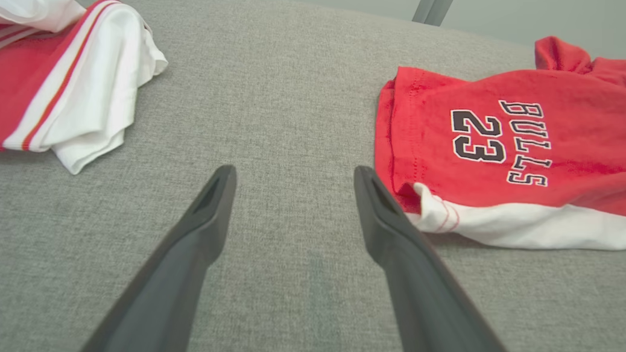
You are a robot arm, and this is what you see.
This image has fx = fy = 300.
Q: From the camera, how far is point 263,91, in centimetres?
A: 20.1 centimetres
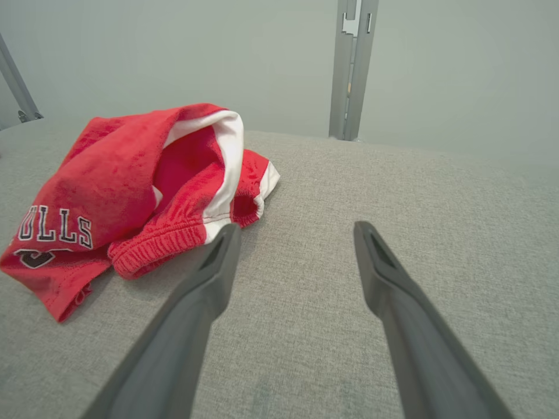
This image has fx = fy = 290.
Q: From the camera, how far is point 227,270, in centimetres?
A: 8.9 centimetres
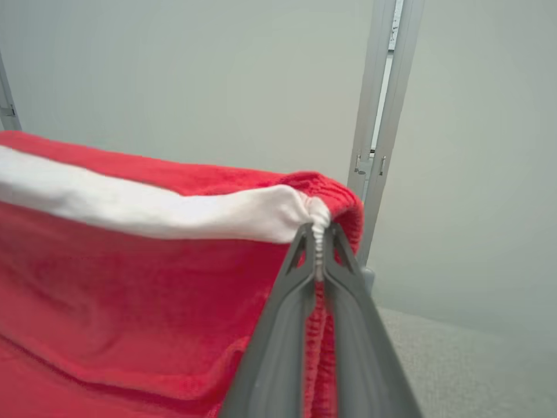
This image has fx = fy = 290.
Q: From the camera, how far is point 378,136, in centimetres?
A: 54.1 centimetres
